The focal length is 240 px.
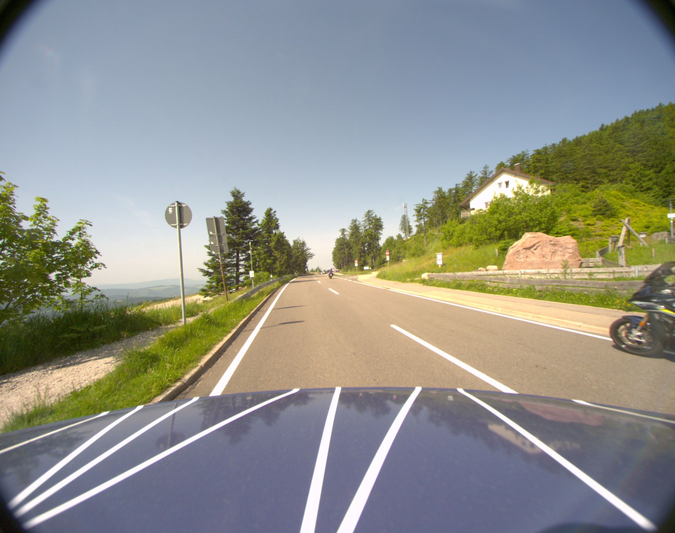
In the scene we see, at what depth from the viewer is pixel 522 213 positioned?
2114cm

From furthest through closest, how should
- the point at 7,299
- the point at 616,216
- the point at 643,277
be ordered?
the point at 616,216 → the point at 643,277 → the point at 7,299

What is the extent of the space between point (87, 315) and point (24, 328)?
1.06m

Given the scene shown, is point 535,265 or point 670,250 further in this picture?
point 670,250

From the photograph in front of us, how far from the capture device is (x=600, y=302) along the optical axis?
664 centimetres

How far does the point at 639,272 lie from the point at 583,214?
22.2 m

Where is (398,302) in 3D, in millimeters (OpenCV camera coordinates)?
(2688, 1491, 10619)

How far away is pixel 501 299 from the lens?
924cm

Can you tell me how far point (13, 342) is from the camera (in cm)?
462

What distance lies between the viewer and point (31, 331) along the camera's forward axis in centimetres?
513

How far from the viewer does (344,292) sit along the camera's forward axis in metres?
15.2

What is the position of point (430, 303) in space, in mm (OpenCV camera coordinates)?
(3856, 1435, 10027)

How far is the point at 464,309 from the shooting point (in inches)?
332

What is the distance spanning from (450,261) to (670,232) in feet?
63.7

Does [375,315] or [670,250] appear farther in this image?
[670,250]

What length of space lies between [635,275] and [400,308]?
9322 millimetres

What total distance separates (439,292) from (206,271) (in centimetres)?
2295

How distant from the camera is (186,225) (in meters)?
5.23

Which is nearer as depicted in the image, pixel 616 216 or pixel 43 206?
pixel 43 206

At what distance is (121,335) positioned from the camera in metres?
6.64

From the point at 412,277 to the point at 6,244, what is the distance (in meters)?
19.1

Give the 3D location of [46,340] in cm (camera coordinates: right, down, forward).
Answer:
(-650, 157, 528)

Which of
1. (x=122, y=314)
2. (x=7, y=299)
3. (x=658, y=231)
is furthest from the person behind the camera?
(x=658, y=231)
